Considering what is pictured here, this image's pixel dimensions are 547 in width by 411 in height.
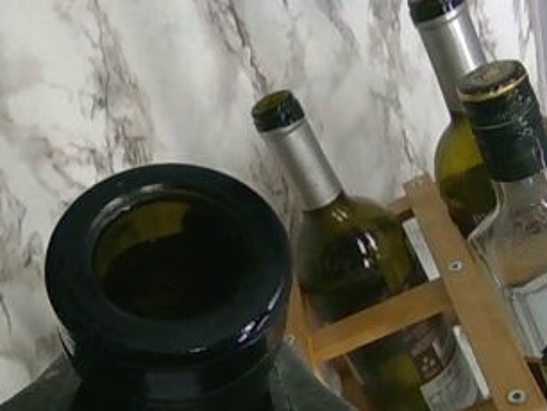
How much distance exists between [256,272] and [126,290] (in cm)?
2.6

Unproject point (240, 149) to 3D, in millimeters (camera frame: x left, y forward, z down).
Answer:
(24, 497, -39)

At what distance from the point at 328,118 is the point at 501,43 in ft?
0.855

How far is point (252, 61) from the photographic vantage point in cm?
50.3

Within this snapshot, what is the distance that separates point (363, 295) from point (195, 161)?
0.466 feet

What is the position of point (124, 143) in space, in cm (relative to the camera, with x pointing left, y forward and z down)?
(9.4, 43.5, -3.8)

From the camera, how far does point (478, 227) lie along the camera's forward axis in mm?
383

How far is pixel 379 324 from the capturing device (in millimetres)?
414

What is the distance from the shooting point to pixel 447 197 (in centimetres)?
44.2

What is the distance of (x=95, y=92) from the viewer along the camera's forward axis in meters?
0.421

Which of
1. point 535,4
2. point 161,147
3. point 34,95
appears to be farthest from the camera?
point 535,4

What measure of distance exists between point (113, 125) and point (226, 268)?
0.337 m

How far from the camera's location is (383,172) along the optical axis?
0.603 m

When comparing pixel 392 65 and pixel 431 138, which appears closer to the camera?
pixel 392 65

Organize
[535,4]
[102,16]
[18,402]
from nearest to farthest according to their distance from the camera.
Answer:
1. [18,402]
2. [102,16]
3. [535,4]

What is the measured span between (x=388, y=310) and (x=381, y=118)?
225 mm

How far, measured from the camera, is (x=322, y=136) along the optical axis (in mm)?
553

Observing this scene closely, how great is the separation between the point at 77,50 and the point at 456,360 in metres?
0.319

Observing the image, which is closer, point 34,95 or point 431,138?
point 34,95

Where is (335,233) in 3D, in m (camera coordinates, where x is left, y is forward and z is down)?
(-0.037, 0.437, 0.018)

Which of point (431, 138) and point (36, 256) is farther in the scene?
point (431, 138)

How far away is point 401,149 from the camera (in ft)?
2.025

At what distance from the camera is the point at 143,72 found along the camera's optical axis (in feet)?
1.454
